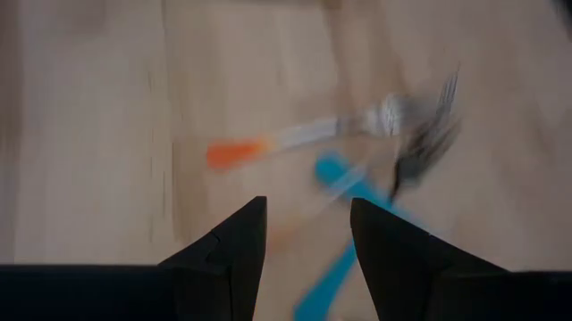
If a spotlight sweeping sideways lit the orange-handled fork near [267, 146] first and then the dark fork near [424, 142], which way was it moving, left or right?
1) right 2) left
1
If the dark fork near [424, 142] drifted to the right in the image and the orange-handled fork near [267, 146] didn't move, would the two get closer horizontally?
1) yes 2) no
2
